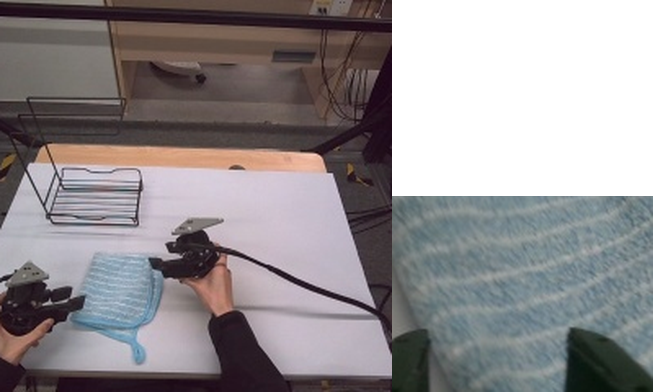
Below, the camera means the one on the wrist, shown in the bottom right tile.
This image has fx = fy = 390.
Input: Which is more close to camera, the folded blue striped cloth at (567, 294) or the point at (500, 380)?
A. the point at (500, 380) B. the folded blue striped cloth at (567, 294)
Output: A. the point at (500, 380)
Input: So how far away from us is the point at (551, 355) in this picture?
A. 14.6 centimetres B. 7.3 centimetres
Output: A. 14.6 centimetres
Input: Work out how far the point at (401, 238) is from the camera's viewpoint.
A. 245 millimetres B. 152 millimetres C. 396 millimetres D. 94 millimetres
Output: B. 152 millimetres
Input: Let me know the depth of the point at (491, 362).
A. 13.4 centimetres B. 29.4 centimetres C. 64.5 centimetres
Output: A. 13.4 centimetres
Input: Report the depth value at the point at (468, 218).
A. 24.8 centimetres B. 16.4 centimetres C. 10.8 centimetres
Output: B. 16.4 centimetres
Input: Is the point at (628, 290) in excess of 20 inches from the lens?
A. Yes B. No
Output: B. No
